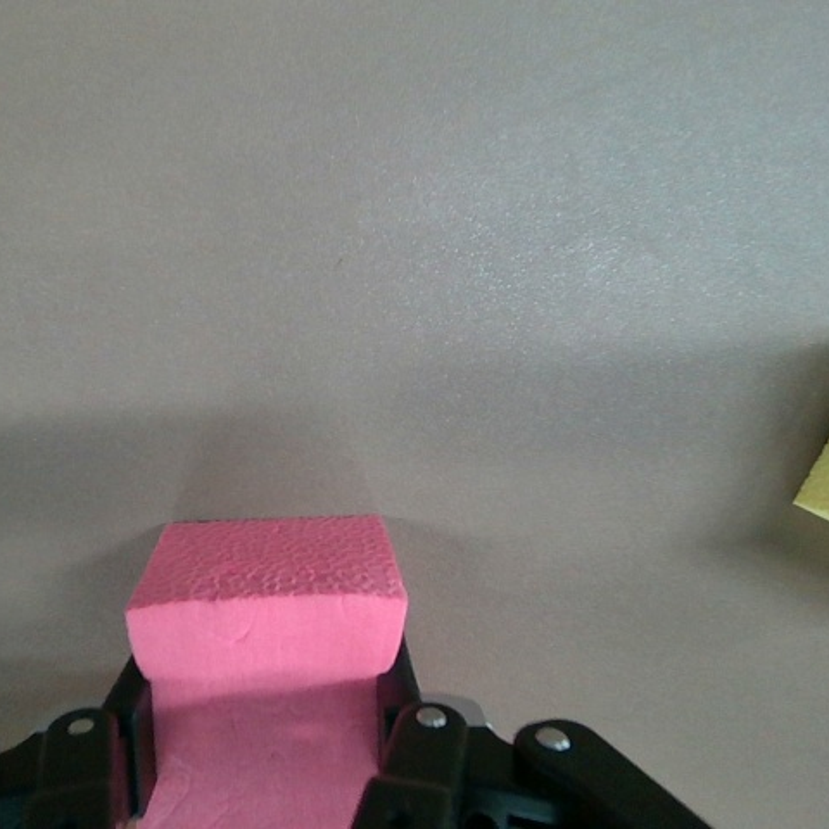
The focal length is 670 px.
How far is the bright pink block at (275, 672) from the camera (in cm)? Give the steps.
True size ~ 4.7 cm
Opposite edges: (144, 672), (379, 672)
Size in the image = 379 - 144 = 235 px
Distance = focal length * true size / size in the image = 670 * 4.7 / 235 = 13.4 cm
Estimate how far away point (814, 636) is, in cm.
19.1
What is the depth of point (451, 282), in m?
0.18
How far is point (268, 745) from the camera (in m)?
0.13
